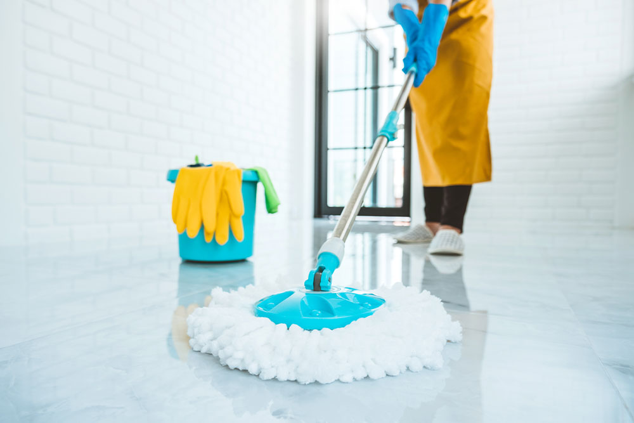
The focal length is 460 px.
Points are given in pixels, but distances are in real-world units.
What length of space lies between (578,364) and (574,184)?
3052mm

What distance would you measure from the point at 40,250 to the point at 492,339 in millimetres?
1537

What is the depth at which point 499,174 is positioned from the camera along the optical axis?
10.9ft

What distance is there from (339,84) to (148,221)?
2.56m

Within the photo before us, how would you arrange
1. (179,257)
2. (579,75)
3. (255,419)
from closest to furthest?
(255,419) < (179,257) < (579,75)

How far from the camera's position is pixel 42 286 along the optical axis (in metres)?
1.00

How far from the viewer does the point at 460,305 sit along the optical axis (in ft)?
2.87

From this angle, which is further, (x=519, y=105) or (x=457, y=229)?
(x=519, y=105)

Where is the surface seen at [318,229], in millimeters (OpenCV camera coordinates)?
(10, 113, 2797)

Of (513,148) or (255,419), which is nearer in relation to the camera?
(255,419)

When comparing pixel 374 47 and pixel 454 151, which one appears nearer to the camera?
pixel 454 151

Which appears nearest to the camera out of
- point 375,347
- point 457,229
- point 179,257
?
point 375,347

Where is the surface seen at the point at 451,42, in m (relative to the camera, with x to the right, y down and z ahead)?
(0.52, -0.65, 1.75)

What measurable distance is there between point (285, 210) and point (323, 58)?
152 cm

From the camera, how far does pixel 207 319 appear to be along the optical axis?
621mm

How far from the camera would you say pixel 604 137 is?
316 cm

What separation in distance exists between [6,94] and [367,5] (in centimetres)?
330

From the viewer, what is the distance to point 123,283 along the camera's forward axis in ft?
3.47

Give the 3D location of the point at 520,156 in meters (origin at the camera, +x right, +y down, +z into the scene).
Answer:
(1.46, -0.40, 3.28)

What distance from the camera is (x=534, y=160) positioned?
3266 mm

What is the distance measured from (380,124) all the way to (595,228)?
187 centimetres

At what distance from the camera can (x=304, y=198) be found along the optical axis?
4016 millimetres

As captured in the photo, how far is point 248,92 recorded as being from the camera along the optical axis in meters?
3.28
